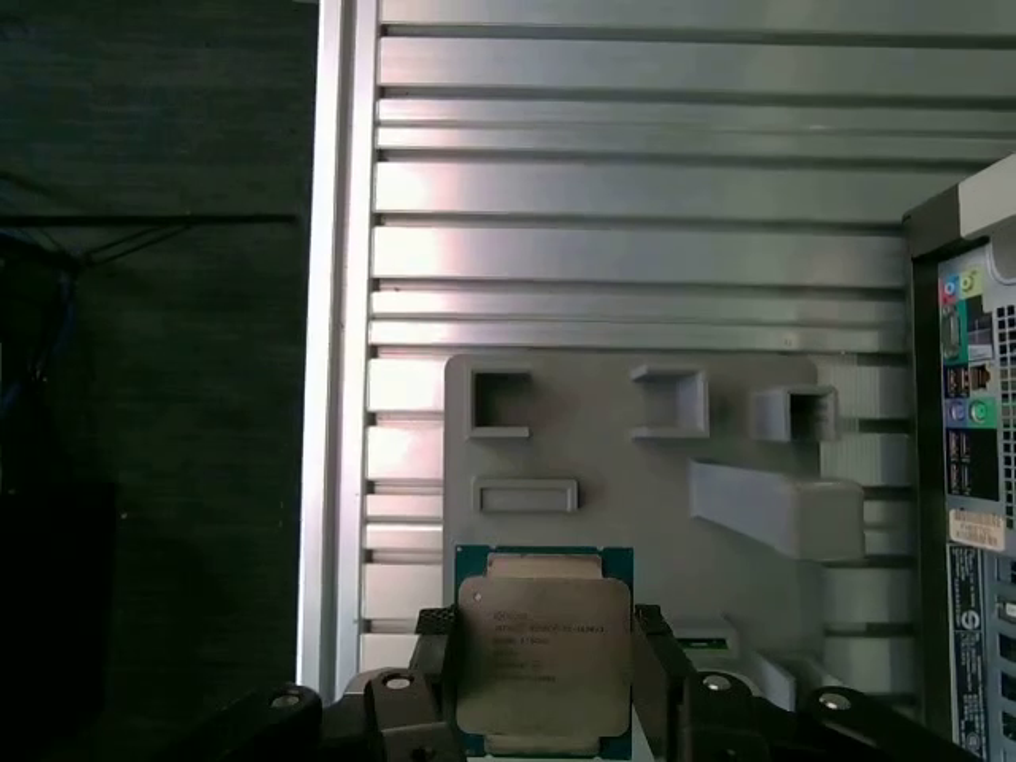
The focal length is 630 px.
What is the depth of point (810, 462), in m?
0.364
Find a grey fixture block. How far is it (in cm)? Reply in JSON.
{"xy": [810, 519], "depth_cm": 22.2}
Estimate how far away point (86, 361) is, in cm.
121.2
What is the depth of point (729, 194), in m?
0.380
